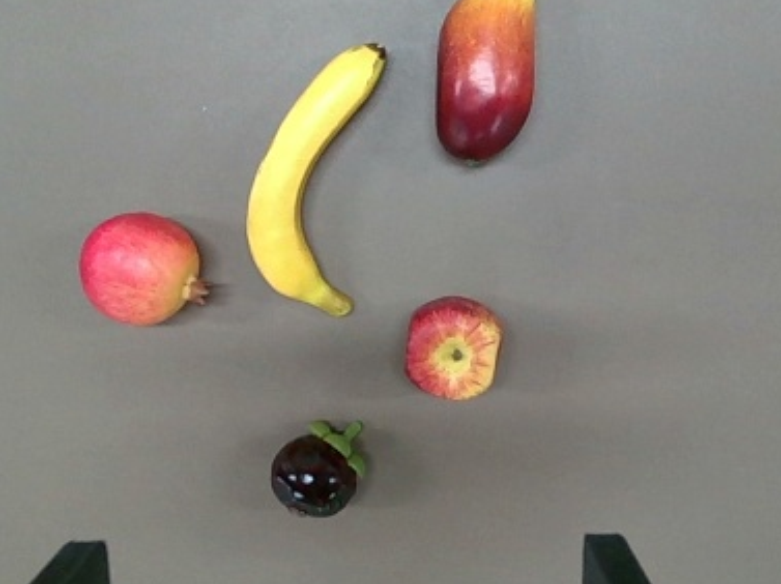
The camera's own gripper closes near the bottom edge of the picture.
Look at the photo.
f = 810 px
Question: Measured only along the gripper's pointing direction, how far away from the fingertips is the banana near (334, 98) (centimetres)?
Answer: About 38.0 cm.

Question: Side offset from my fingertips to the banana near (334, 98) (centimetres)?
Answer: Left: 3.5 cm.

